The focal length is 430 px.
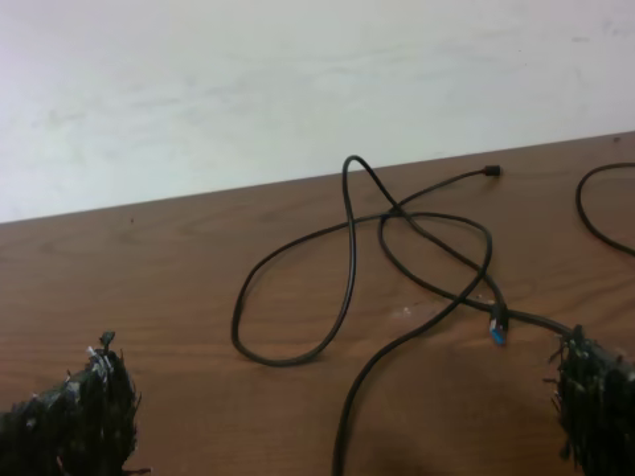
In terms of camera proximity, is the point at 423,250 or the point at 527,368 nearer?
the point at 527,368

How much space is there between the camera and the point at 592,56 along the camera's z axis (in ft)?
1.69

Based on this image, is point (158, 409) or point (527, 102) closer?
point (158, 409)

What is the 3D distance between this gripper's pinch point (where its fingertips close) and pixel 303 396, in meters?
0.22

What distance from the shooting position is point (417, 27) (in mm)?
511

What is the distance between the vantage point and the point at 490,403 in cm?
27.0

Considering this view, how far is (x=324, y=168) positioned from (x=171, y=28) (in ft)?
0.86

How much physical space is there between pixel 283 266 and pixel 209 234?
0.446ft

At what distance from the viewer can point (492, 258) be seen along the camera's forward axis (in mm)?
394

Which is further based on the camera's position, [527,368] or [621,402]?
[527,368]

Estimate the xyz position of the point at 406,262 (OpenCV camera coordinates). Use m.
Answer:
(0.087, 0.024, 0.414)

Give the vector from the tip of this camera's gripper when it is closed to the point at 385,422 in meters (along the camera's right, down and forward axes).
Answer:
(0.040, 0.084, 0.178)

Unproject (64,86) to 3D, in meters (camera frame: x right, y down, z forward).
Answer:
(-0.337, -0.202, 0.581)

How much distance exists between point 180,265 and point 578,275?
0.40m

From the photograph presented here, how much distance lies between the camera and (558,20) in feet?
1.63

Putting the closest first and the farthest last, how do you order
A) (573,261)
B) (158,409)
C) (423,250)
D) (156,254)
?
1. (158,409)
2. (573,261)
3. (423,250)
4. (156,254)

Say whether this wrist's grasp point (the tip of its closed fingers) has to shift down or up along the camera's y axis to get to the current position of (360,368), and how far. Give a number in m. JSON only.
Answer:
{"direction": "down", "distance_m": 0.061}

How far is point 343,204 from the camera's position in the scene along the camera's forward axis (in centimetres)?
53.6

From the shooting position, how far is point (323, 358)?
32.9cm

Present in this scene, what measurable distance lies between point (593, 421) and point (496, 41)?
544 mm

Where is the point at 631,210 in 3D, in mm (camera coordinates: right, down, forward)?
(317, -27, 416)

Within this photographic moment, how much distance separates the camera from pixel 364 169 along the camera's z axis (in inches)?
24.12

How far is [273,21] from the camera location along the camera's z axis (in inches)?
20.48

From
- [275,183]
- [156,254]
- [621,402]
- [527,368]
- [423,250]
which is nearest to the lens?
[621,402]

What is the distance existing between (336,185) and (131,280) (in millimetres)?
279

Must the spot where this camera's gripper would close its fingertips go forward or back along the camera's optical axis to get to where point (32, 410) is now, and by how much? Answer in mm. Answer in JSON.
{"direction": "back", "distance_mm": 21}

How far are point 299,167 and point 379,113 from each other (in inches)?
5.30
